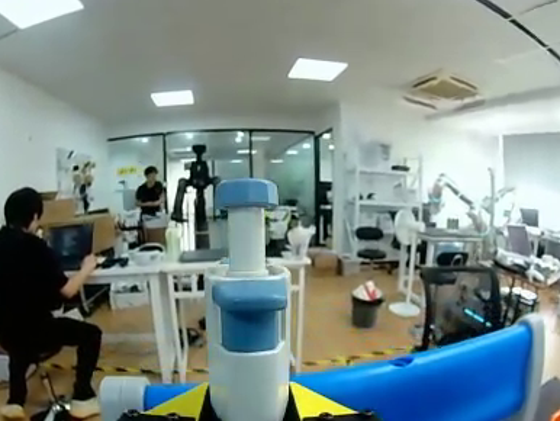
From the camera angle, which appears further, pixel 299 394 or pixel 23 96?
pixel 23 96

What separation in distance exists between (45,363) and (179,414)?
97.97 inches

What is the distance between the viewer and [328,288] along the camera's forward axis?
3464 mm

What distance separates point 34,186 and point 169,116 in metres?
3.087

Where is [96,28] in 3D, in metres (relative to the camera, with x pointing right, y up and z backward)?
(-1.484, 1.696, -1.993)

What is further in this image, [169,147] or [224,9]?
[169,147]

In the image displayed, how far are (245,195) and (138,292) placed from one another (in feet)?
10.637

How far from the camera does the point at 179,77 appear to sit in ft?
11.845

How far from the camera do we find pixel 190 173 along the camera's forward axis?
288.8cm

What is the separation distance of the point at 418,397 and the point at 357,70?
3.914m

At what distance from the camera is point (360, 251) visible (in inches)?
123.22

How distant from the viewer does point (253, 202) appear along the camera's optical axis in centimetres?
9.2

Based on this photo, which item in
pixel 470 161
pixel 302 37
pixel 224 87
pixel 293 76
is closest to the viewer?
pixel 302 37

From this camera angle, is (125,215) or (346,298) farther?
(125,215)

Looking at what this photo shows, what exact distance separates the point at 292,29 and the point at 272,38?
0.274m

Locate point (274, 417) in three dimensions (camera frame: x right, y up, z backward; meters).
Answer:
(0.000, -0.064, -0.081)

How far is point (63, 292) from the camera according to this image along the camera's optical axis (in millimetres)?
1106

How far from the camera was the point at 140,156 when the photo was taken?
5348mm

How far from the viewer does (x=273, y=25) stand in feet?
8.154

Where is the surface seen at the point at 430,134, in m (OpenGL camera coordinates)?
(2.596, 1.416, -4.816)

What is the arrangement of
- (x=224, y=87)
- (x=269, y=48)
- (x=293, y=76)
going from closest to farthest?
1. (x=269, y=48)
2. (x=293, y=76)
3. (x=224, y=87)

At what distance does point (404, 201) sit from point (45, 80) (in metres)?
5.197

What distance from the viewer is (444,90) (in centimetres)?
345.4
